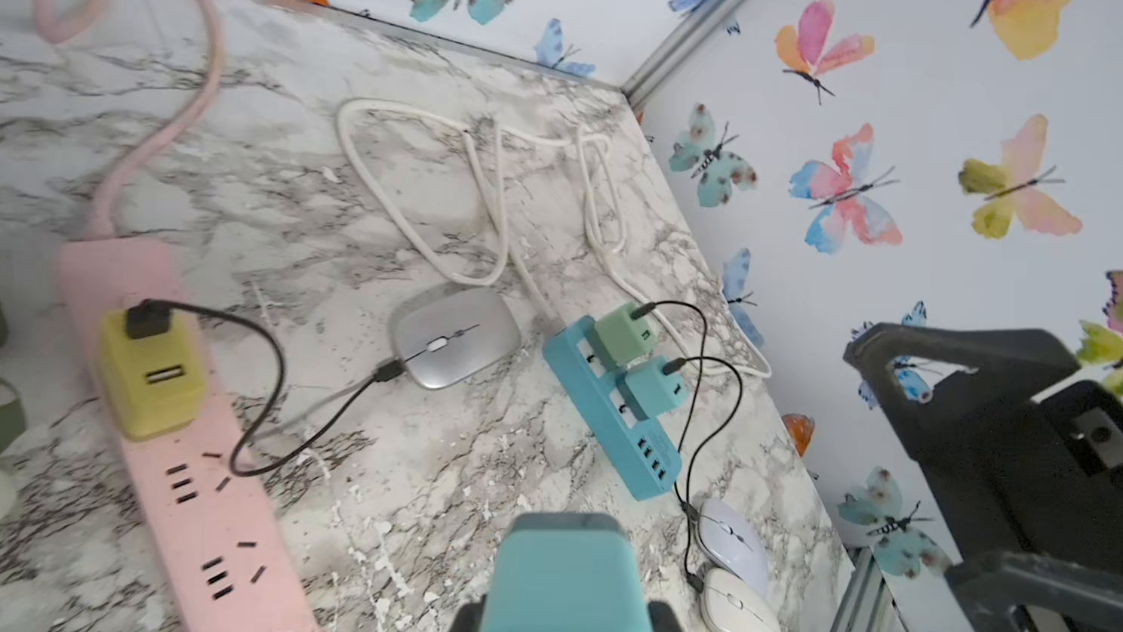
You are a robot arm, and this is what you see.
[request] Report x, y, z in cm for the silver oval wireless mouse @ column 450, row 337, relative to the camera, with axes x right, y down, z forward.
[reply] [-7.0, 0.2, 35.7]
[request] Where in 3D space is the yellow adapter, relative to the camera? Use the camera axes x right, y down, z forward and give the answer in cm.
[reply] [-15.4, 1.0, 19.4]
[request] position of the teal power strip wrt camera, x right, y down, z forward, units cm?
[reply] [7.4, 8.8, 43.5]
